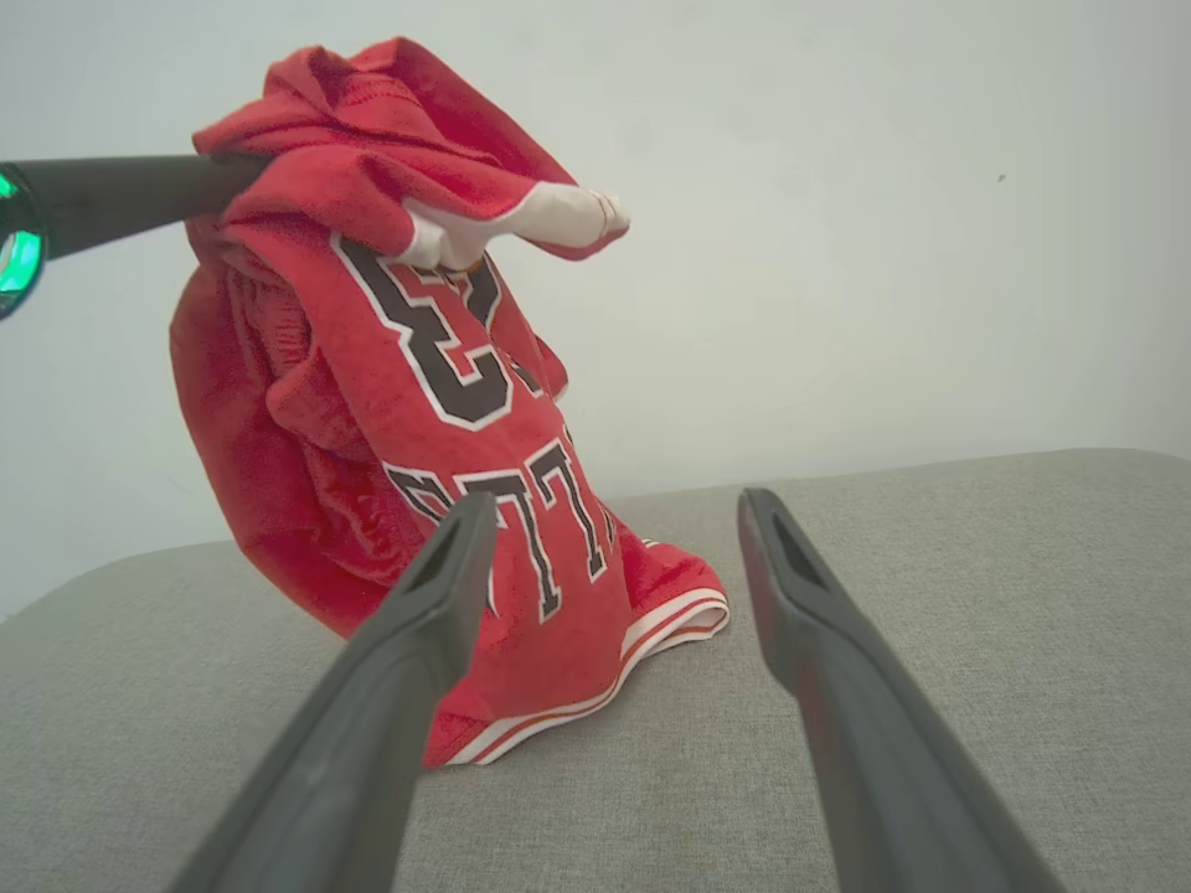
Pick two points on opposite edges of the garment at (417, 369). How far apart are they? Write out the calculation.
Physical size ≈ 28.1 cm
Opposite edges: (336, 56), (515, 742)
Size in pixels = √((515 - 336)² + (742 - 56)²) = 709 px
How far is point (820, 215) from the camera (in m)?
0.57
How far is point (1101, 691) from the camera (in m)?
0.27
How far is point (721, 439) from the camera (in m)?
0.68
